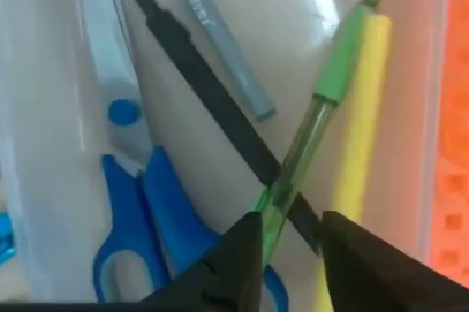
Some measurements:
<question>To slide the green pen @ (319, 126) away from the grey pen @ (222, 45), which way should I push it, left or right, from the camera's view?</question>
<answer>right</answer>
<question>Suppose each object is pasted where the other one was. Is the yellow marker @ (354, 160) now to the right or left of the black pen @ (216, 108)?</question>
<answer>left</answer>
<question>If the image is covered over from the top downward, is the grey pen @ (222, 45) hidden before the green pen @ (319, 126)?</question>
<answer>yes</answer>
<question>Reading the photo row by row from the top, which of the black pen @ (216, 108) or the yellow marker @ (354, 160) would you reach first?</question>
<answer>the black pen</answer>
<question>With a gradient filter shading the upper part of the frame, which of the grey pen @ (222, 45) or the black pen @ (216, 108) receives heavier shading?</question>
<answer>the grey pen</answer>
<question>In the picture, is moving to the yellow marker @ (354, 160) from the centre a move towards or away from the left edge?</question>
<answer>away from</answer>
